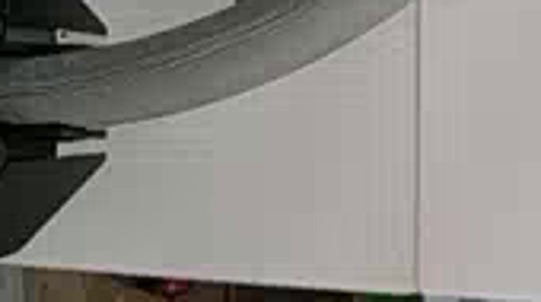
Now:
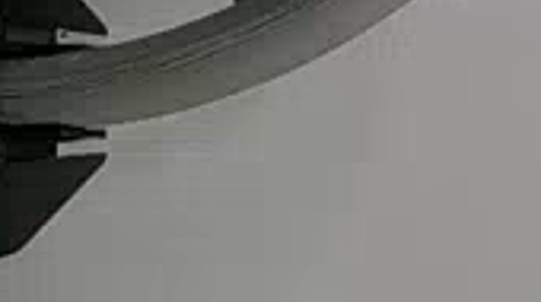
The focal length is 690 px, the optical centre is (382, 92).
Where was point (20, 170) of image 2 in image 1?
on the gripper
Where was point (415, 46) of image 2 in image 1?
out of view
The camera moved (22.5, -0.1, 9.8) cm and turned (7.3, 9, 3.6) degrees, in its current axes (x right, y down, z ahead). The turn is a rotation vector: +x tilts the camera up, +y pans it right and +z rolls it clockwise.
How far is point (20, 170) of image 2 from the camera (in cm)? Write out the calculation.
In image 1: it moves with the camera, so can't triangulate
Depth by eye ~ 12.3 cm
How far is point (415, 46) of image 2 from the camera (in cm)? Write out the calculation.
In image 1: out of view, so can't triangulate
Depth by eye ~ 27.4 cm
